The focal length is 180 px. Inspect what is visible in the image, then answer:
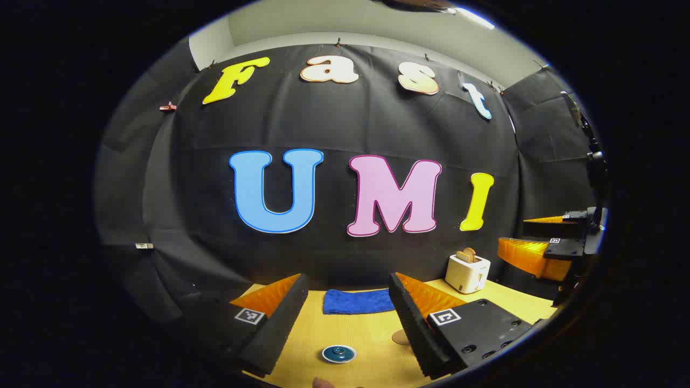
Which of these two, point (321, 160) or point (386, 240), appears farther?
point (386, 240)

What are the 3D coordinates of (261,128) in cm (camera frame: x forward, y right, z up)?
(49.9, -28.9, 26.5)

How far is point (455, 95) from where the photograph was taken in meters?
0.563

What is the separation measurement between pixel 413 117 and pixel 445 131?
151 millimetres

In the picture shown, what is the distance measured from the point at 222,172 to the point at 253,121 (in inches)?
9.15

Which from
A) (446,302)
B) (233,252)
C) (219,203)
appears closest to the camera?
(446,302)

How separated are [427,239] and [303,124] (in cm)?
66.3

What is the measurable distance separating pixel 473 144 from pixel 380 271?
29.24 inches

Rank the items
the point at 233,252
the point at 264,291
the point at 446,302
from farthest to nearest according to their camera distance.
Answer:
1. the point at 233,252
2. the point at 264,291
3. the point at 446,302

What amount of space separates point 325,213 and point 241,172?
322 millimetres

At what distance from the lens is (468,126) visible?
56.6 cm

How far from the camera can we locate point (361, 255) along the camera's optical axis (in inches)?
22.83

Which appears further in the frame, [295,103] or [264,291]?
[295,103]

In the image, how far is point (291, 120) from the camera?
517mm

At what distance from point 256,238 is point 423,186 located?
2.066ft

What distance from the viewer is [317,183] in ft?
1.755

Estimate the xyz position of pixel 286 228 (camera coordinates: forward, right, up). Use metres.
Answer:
(0.525, -0.191, -0.122)

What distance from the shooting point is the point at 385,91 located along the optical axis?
561mm

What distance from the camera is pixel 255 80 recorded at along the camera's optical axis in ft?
1.603

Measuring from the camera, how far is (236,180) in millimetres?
487

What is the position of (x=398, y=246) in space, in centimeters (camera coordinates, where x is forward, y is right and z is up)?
(58.3, 19.6, -21.0)

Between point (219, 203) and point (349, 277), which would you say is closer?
point (219, 203)

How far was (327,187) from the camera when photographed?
0.539 metres
